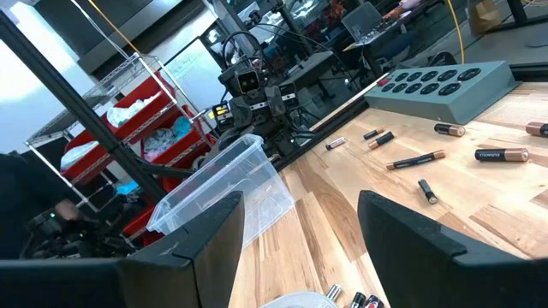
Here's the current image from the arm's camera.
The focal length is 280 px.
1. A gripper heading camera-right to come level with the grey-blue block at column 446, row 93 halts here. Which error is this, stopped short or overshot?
stopped short
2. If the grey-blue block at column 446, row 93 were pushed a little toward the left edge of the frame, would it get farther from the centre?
no
